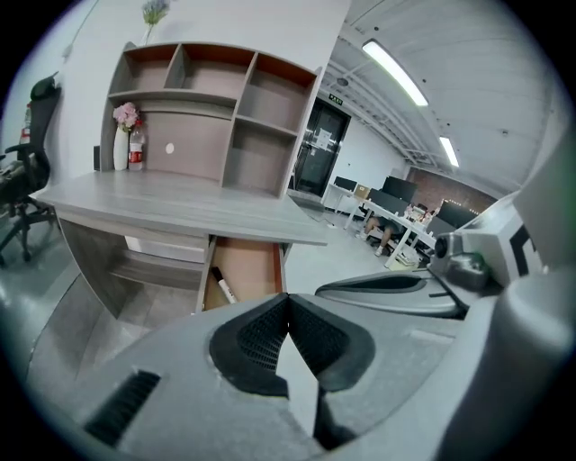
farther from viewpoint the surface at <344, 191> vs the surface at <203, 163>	the surface at <344, 191>
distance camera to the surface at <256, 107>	47 cm
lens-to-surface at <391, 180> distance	200 cm
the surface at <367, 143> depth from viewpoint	324 cm
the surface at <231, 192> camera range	48 cm
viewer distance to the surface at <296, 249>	157 cm
